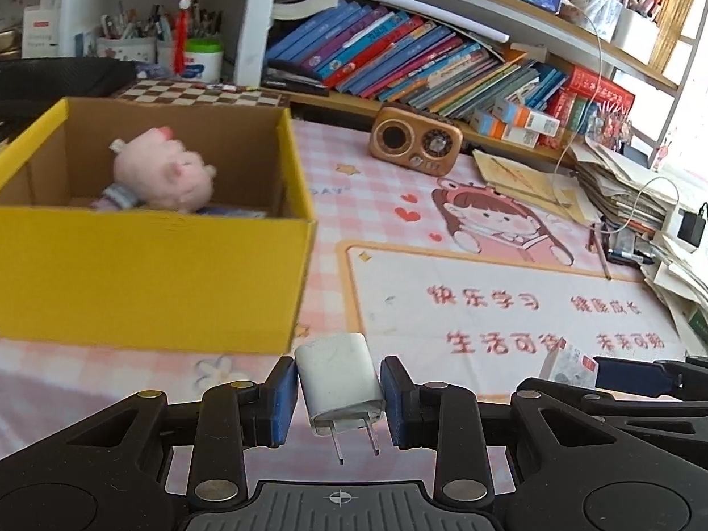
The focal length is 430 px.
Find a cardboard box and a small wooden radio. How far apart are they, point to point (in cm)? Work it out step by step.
Cardboard box: pixel (58, 270), depth ≈ 22.1 cm
Small wooden radio: pixel (405, 139), depth ≈ 62.2 cm
Difference across the image ≈ 33.4 cm
Depth difference = 62.2 − 22.1 = 40.1 cm
Distance = √(difference across the image² + depth difference²) = √(33.4² + 40.1²) = 52.2 cm
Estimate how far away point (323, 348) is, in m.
0.140
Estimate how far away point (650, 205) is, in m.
0.669
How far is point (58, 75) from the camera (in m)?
0.572
